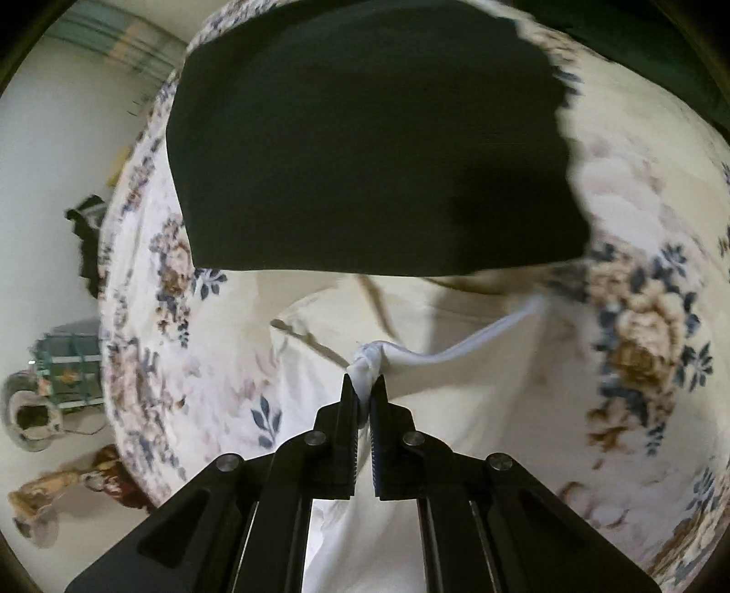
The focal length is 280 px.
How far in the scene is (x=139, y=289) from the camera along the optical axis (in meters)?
0.457

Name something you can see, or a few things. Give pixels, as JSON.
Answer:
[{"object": "dark garment", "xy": [365, 136]}, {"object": "blanket", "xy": [639, 356]}, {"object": "shirt", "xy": [456, 402]}]
